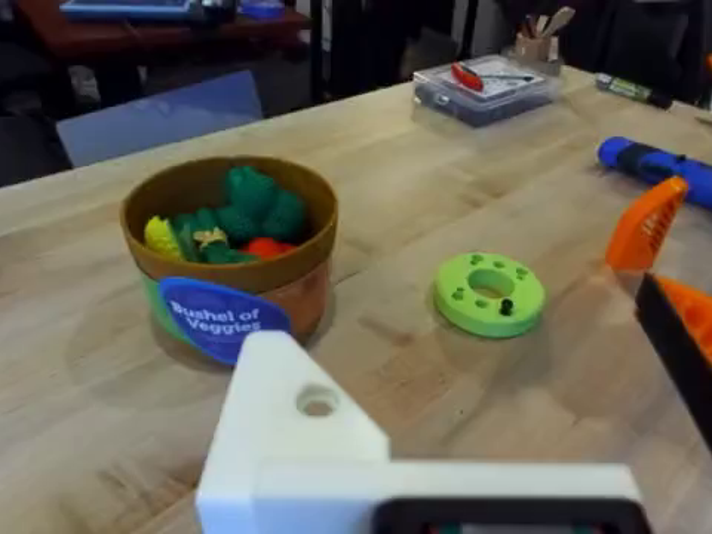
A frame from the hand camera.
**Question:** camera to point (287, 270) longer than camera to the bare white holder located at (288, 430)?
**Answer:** Yep.

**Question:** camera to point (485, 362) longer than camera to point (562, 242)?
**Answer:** Nope.

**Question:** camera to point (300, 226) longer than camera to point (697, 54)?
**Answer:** Nope.

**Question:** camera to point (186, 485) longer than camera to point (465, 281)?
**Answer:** Nope.

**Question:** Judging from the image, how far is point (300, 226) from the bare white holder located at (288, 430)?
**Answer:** Approximately 0.302 meters.

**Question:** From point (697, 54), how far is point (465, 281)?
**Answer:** Approximately 1.323 meters.

